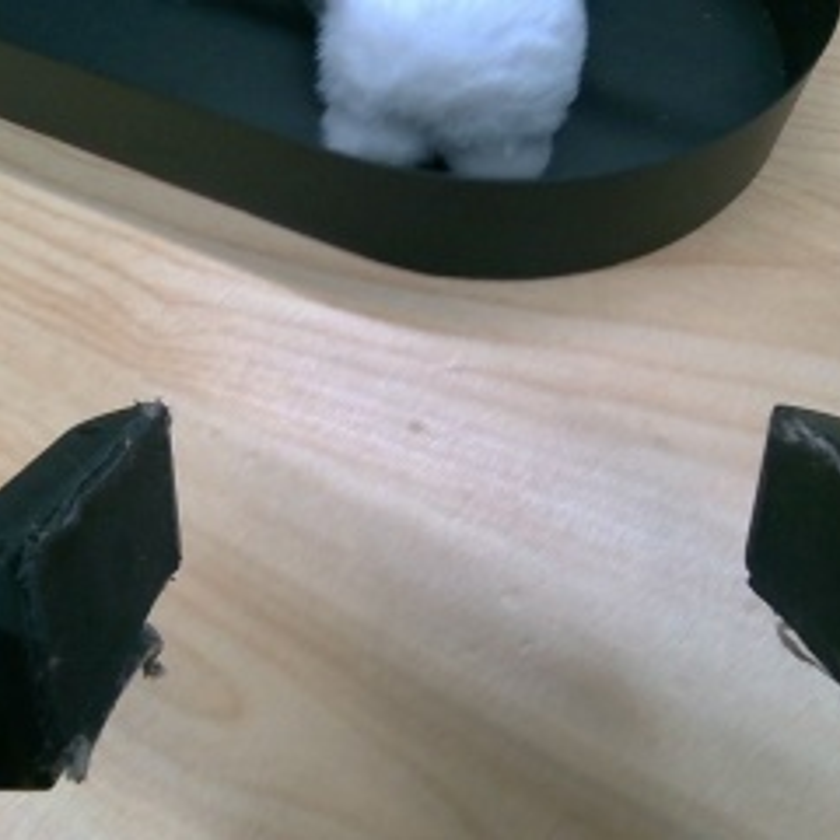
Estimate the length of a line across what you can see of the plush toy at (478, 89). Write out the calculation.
Actual size ≈ 5.3 cm
Opposite edges: (320, 89), (575, 89)
Size in the image = 575 − 320 = 255 px
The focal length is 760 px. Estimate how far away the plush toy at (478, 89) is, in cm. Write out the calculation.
Distance from the camera = focal length × actual size ÷ size in the image = 760 × 5.3 ÷ 255 = 15.8 cm
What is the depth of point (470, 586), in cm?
13.6
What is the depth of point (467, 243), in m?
0.158
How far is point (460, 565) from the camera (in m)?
0.138
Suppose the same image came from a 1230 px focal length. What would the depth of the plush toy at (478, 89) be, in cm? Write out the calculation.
Distance from the camera = focal length × actual size ÷ size in the image = 1230 × 5.3 ÷ 255 = 25.6 cm
